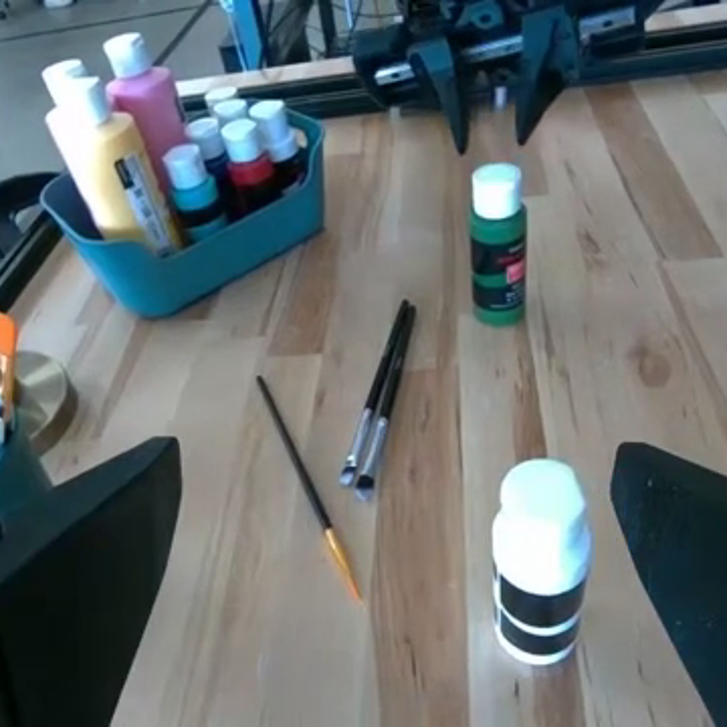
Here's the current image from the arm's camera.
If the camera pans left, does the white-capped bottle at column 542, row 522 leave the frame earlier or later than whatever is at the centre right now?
earlier

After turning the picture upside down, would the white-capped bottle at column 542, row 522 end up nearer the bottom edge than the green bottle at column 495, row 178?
no

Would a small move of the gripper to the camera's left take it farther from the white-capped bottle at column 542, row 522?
yes

